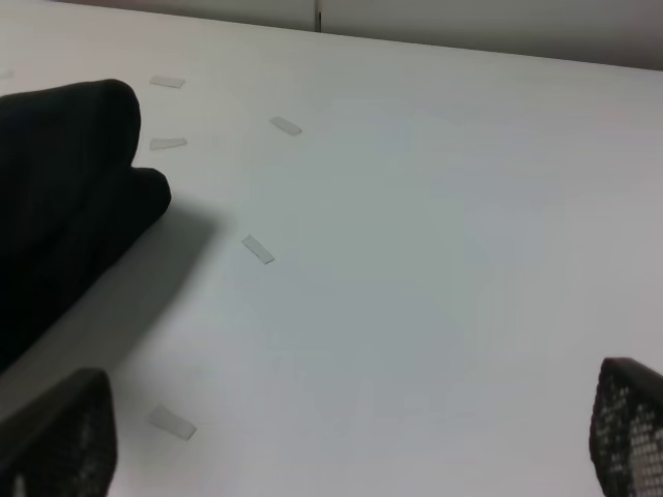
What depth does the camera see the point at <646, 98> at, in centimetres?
The point at <646, 98> sits about 62.4 centimetres away.
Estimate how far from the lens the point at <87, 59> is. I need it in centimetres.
I'd say 63.8 centimetres.
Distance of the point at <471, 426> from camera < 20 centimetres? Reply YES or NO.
NO.
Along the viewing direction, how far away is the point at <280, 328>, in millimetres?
About 434 millimetres from the camera.
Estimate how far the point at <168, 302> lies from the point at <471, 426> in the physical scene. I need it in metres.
About 0.220 metres.
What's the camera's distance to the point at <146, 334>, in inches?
That's 16.7 inches.
